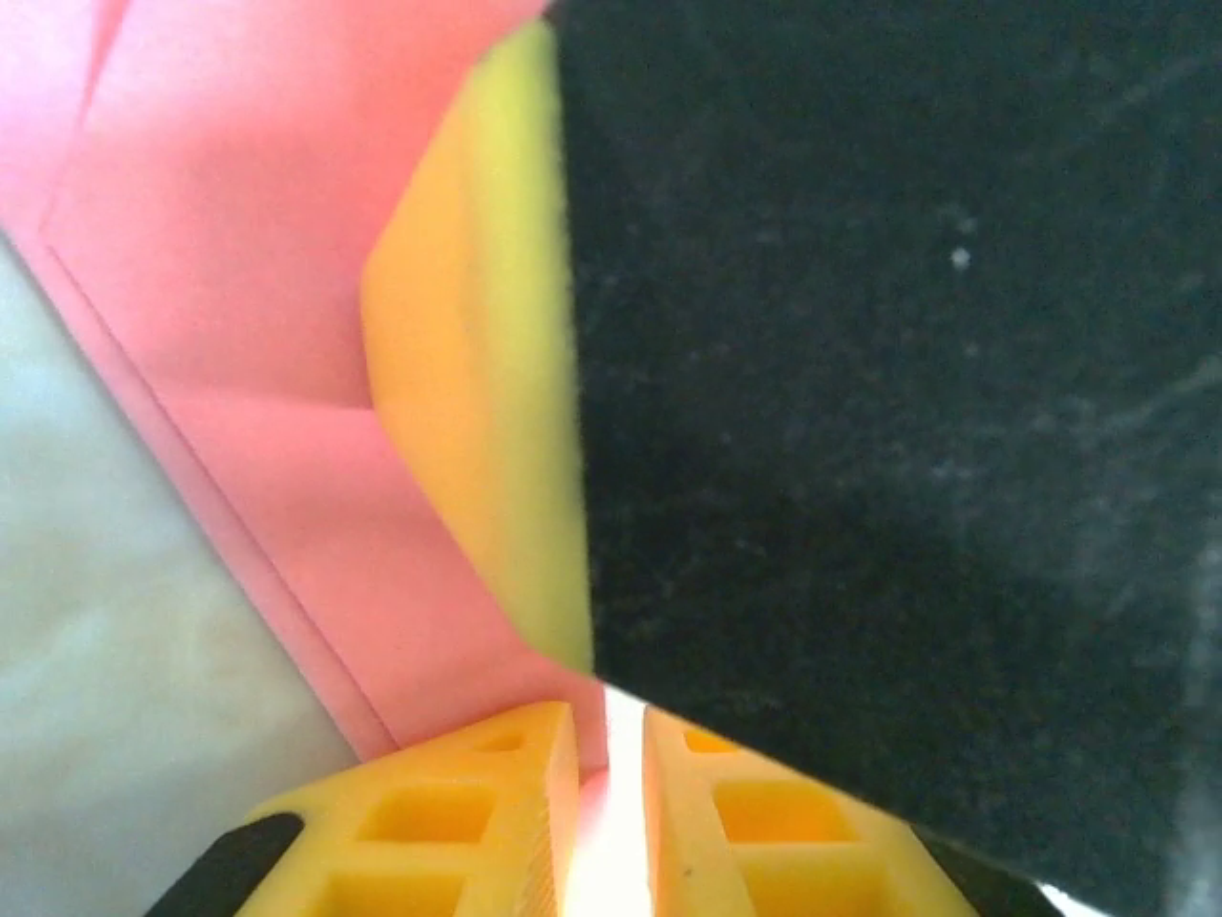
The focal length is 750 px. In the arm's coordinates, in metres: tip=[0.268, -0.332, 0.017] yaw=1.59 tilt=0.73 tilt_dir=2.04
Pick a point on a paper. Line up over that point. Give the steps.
Paper: pixel (210, 157)
Going straight down, the gripper lands at: (598, 734)
Gap right in the image ≈ -0.041 m
Gap up in the image ≈ 0.063 m
Image right, in the arm's axes = (cos(yaw), sin(yaw)) = (cos(1.59), sin(1.59)) = (-0.019, 1.000)
Image up, in the arm's axes = (-sin(yaw), cos(yaw)) = (-1.000, -0.019)
Move = gap right × image right + gap up × image up = -0.041 × (-0.019, 1.000) + 0.063 × (-1.000, -0.019) = (-0.062, -0.042) m
Target = tip + move = (0.268, -0.332) + (-0.062, -0.042) = (0.206, -0.374) m
Distance to move = √((-0.062)² + (-0.042)²) = 0.075 m
Lined up before moving (within 0.02 m)? 0.075 ≥ 0.02, so no
